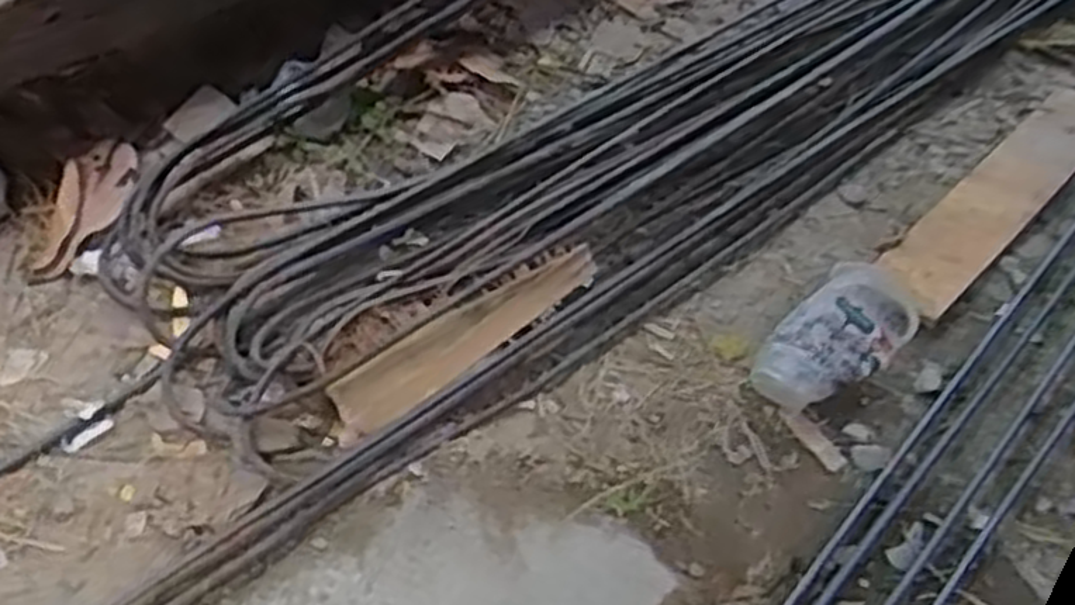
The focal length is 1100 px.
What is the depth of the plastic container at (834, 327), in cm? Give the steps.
Edge pixels: (896, 280), (775, 404)
Actual size ≈ 16.2 cm
Size in the image = √((896 − 775)² + (404 − 280)²) = 173 px
Depth = focal length × actual size / size in the image = 1100 × 16.2 / 173 = 103.0 cm
